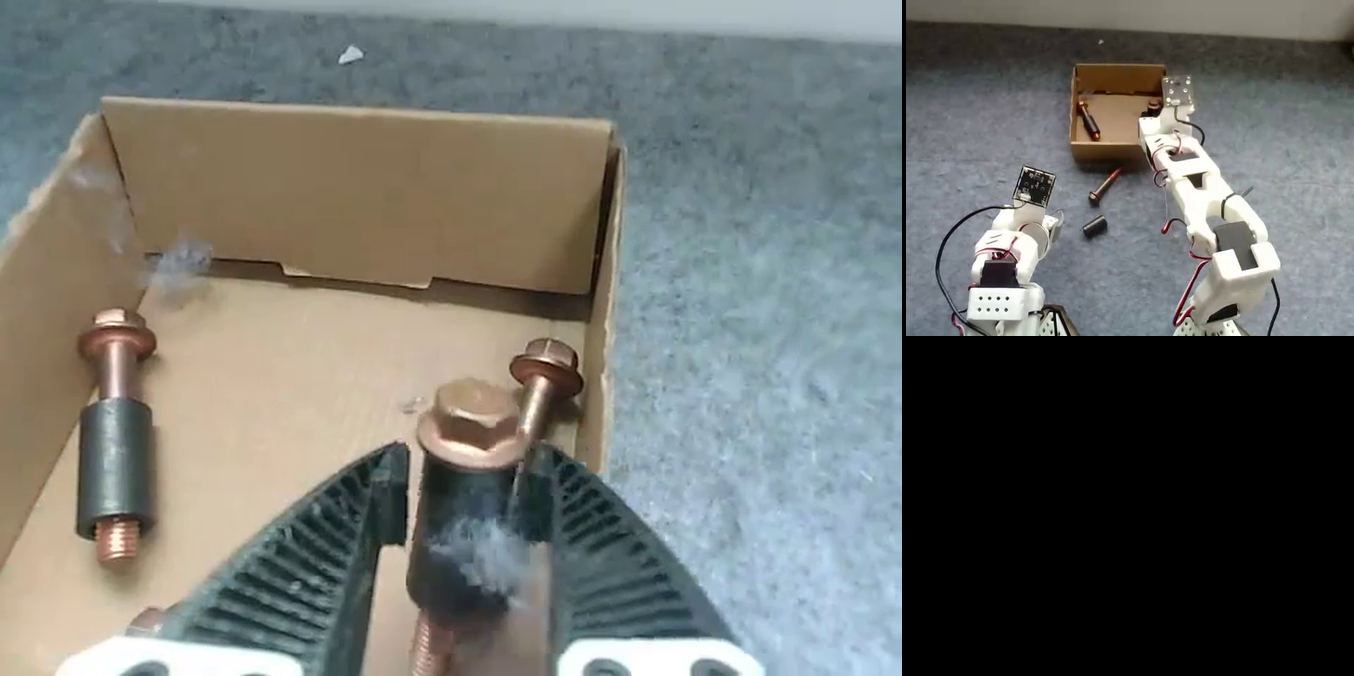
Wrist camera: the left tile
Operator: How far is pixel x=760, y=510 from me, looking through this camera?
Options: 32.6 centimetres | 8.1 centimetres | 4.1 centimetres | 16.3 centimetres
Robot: 16.3 centimetres
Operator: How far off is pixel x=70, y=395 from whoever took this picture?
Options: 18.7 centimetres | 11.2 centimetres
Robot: 18.7 centimetres
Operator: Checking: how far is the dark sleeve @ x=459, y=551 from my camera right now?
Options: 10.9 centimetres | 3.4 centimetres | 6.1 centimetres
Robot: 10.9 centimetres
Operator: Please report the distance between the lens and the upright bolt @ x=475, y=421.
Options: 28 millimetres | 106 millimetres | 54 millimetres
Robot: 106 millimetres
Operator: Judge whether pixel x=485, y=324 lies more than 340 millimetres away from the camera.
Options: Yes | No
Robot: No
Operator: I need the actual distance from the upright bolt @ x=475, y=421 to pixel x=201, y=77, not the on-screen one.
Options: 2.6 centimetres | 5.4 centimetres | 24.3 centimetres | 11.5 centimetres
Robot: 24.3 centimetres
